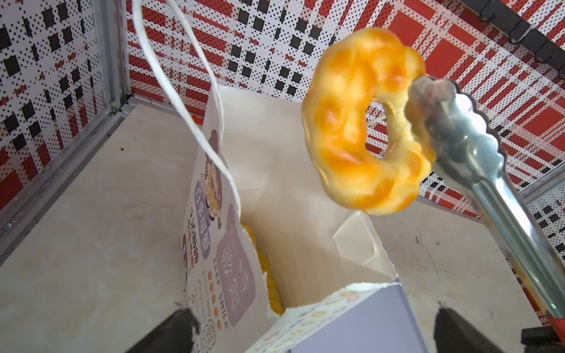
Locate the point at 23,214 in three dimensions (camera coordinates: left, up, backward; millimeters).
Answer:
(376, -53, -421)

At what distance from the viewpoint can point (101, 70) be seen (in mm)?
566

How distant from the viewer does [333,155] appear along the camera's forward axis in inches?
5.09

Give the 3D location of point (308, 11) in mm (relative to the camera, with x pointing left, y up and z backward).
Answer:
(-54, 302, -496)

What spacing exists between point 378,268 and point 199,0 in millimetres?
539

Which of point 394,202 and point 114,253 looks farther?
point 114,253

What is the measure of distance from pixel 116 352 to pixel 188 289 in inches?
3.74

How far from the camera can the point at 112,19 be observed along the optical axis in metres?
0.50

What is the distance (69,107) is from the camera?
20.10 inches

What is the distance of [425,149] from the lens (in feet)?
0.50

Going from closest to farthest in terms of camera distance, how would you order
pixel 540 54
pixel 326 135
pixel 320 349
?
pixel 326 135, pixel 320 349, pixel 540 54

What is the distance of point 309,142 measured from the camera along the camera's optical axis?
13.5 cm

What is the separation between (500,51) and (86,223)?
2.730 ft

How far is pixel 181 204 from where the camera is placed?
1.569 feet

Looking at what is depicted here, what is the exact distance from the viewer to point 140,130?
55.8cm

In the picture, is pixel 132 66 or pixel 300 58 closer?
pixel 300 58

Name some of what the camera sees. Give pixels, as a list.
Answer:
- white paper bag (299,191)

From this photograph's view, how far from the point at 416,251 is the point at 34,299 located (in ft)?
2.28
